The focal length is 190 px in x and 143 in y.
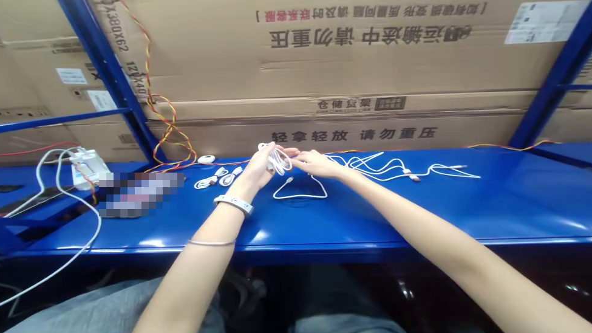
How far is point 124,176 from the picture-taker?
0.530 meters

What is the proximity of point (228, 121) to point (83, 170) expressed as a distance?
40.9 cm

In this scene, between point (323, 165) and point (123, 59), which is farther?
point (123, 59)

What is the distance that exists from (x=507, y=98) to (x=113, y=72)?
104.3 centimetres

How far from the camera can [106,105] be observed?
0.531 metres

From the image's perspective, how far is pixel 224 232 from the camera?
28.4 cm

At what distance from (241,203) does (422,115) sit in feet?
1.848

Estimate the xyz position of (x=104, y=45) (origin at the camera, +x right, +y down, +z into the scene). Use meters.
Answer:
(-0.454, -0.377, 0.405)

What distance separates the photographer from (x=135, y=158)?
0.652 metres

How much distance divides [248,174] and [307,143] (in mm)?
298

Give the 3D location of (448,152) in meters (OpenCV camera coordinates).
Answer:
(0.462, -0.061, 0.590)

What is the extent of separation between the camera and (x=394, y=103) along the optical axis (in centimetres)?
50.3

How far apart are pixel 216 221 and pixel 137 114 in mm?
511

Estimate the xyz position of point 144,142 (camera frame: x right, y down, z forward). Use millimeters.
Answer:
(-466, -99, 575)

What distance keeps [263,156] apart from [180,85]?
0.504 meters

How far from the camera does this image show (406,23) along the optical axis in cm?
38.4

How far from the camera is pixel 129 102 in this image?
0.503m

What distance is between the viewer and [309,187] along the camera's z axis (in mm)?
434

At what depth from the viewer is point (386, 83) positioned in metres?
0.469
